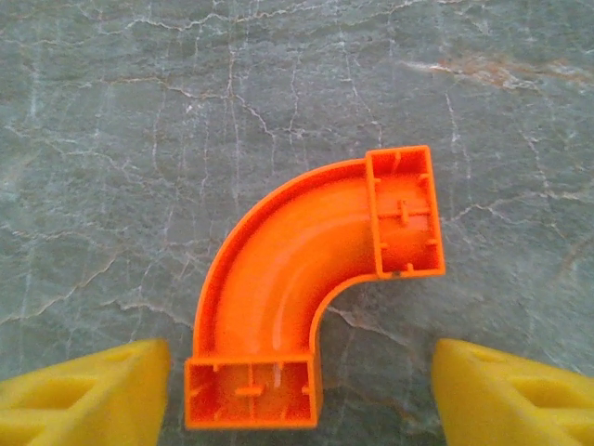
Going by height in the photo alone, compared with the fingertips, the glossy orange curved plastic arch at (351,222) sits higher.
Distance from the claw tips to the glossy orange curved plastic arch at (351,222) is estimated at 3.7 centimeters.
